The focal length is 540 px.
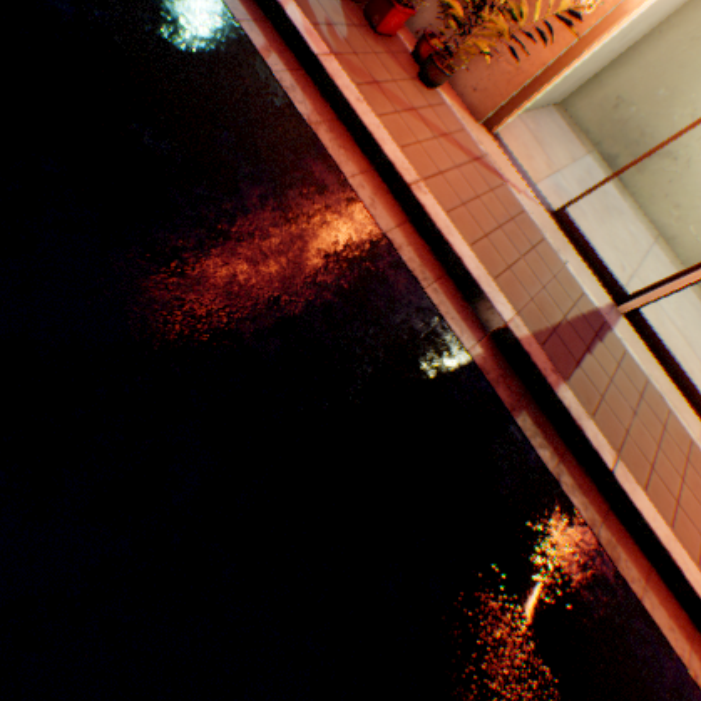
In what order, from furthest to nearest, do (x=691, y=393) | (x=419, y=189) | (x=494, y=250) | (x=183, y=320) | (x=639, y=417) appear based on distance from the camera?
(x=691, y=393), (x=639, y=417), (x=494, y=250), (x=419, y=189), (x=183, y=320)

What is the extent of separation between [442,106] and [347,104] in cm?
154

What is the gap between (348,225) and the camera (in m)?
4.04

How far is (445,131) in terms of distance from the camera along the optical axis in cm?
528

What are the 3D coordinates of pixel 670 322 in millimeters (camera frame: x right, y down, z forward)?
(3761, -390, 6843)

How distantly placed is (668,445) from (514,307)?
2063 millimetres

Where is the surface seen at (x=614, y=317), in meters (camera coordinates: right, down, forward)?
(2.70, -0.39, 5.88)

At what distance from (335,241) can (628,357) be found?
3.44 m

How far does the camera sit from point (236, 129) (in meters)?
3.66

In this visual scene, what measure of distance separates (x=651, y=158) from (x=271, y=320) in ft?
23.0

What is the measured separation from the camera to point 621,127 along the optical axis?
7.81 meters

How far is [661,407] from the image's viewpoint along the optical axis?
5.63m

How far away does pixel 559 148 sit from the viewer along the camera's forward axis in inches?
283

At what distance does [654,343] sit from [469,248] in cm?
272

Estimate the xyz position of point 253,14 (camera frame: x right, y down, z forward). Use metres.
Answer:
(-0.85, -2.96, 4.36)

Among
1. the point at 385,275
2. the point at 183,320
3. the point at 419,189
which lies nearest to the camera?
the point at 183,320

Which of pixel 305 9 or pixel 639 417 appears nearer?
pixel 305 9

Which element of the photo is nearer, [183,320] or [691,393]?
[183,320]

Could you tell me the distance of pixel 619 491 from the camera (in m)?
4.54

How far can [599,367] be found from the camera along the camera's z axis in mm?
5168

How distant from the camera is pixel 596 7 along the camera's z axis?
15.9 ft

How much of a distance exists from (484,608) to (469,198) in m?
3.33

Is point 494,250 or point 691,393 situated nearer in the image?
point 494,250
